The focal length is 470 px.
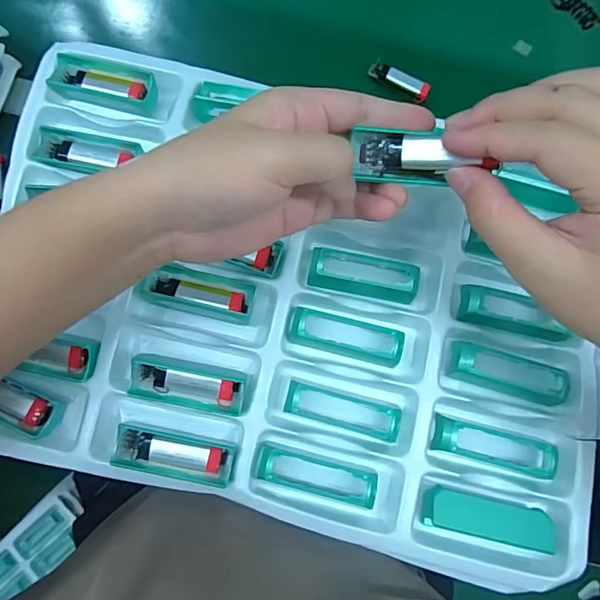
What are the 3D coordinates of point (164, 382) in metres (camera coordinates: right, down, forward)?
(-0.094, 0.056, 0.321)

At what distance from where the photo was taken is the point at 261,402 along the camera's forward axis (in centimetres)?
32.7

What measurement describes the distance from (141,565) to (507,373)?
26.9 centimetres

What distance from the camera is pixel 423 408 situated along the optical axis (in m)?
0.325

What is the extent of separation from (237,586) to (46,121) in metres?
0.354

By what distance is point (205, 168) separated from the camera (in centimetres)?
20.0

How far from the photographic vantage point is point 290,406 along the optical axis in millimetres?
319

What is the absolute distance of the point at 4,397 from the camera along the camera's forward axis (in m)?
0.316

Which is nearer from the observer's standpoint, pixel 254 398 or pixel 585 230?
pixel 585 230

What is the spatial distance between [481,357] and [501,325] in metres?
0.027

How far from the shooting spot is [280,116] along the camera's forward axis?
22.3 centimetres

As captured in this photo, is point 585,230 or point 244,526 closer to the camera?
point 585,230

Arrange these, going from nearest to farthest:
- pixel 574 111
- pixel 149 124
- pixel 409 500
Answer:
1. pixel 574 111
2. pixel 409 500
3. pixel 149 124

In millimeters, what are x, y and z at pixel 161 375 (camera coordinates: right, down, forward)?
(-96, 52, 321)

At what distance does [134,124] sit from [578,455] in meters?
0.396

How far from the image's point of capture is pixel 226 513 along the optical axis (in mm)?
378

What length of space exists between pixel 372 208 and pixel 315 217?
0.107 ft

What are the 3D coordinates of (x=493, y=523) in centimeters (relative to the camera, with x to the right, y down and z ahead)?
(12.6, 14.5, 31.3)

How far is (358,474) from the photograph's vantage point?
1.027ft

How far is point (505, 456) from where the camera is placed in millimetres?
345

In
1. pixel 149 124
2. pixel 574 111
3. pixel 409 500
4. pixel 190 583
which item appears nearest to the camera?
pixel 574 111

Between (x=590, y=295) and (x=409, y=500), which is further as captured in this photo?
(x=409, y=500)

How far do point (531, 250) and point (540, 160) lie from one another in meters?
0.039
